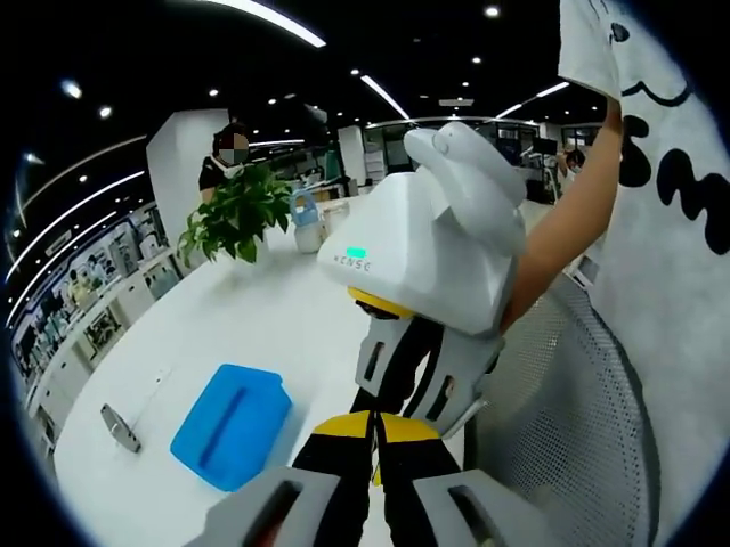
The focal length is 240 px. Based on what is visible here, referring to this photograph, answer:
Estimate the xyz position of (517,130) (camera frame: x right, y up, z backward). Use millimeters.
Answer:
(3119, 3655, -3791)

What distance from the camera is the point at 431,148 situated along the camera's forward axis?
0.063 m

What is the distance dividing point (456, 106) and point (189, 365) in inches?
241.69

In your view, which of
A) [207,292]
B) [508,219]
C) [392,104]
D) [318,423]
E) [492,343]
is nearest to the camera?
[508,219]

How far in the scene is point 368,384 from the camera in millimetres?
146

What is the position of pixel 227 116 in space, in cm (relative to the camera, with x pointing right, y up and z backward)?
(-203.5, 239.7, -210.9)

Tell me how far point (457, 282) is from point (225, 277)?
862mm

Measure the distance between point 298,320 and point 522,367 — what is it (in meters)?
0.389

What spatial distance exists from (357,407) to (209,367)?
380 mm

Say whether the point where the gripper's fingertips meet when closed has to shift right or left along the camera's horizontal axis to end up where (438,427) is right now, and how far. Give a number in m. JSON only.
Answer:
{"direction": "right", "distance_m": 0.029}

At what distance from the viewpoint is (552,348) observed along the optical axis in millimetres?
191

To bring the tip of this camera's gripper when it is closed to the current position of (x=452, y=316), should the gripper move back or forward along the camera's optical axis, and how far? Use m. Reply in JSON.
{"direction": "back", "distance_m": 0.039}

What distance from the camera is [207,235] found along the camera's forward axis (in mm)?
534

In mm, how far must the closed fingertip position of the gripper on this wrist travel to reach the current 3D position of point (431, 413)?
26

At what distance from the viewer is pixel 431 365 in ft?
0.411

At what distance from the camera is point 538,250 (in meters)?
0.143

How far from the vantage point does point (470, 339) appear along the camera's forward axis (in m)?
0.109

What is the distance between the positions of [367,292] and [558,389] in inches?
8.17

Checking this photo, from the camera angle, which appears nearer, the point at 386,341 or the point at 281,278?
the point at 386,341

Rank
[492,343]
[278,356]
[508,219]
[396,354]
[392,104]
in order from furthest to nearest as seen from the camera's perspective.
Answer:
[392,104] → [278,356] → [396,354] → [492,343] → [508,219]

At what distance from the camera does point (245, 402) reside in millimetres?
291

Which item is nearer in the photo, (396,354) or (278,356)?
(396,354)

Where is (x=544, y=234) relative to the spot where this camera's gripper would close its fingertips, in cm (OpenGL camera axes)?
(11.9, 10.2, -2.7)

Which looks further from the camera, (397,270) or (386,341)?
(386,341)

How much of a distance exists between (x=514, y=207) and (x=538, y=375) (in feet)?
0.677

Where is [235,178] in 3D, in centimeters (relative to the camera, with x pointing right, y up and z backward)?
(-41.1, 33.4, -54.9)

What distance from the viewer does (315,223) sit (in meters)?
0.703
